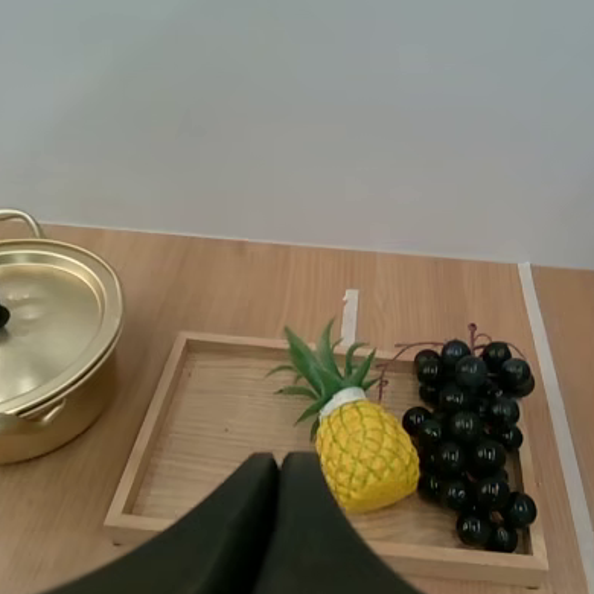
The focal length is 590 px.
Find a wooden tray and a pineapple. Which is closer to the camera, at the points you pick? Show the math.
Wooden tray: at (215, 411), depth ~ 42.3 cm
Pineapple: at (367, 456), depth ~ 34.0 cm
Depths: 34.0 < 42.3
Closer to the camera: pineapple
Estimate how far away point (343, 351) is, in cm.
45.2
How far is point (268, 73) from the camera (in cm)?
45.9
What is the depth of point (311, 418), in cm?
42.5
